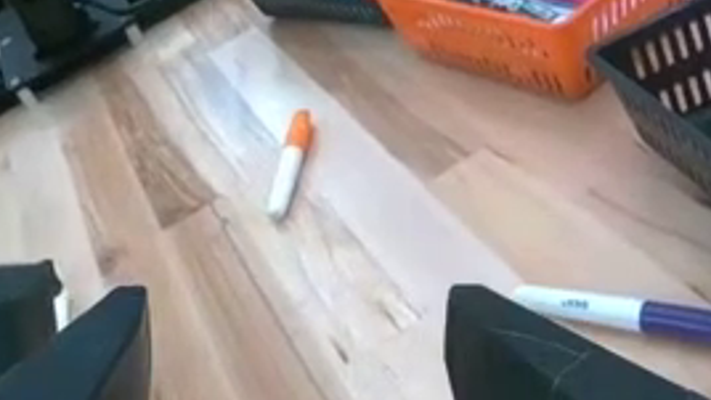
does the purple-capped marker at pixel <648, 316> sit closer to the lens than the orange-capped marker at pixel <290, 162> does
yes
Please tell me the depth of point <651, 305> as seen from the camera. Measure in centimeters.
approximately 33.6 centimeters
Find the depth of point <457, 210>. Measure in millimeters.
approximately 422 millimeters
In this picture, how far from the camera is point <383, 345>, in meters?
approximately 0.375 meters
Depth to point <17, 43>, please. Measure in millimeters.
approximately 727 millimeters
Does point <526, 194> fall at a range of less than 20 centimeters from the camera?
no
